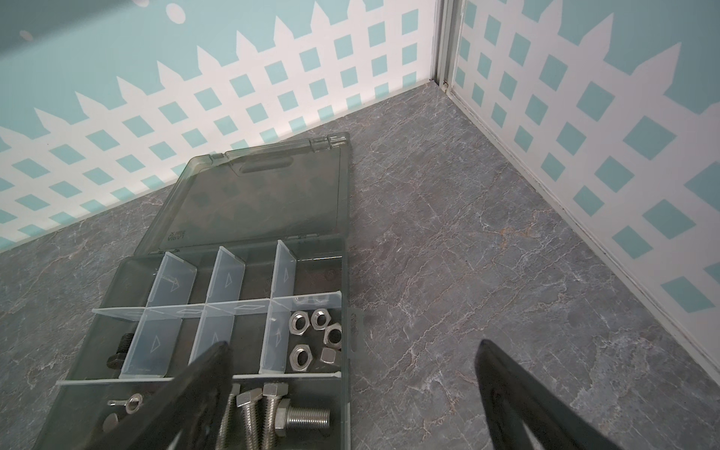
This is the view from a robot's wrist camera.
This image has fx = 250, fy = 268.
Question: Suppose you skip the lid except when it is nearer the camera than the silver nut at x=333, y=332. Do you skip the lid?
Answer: yes

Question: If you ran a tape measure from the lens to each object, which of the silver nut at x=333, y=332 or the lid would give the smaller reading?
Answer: the silver nut

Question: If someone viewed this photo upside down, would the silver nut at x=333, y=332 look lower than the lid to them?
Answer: no

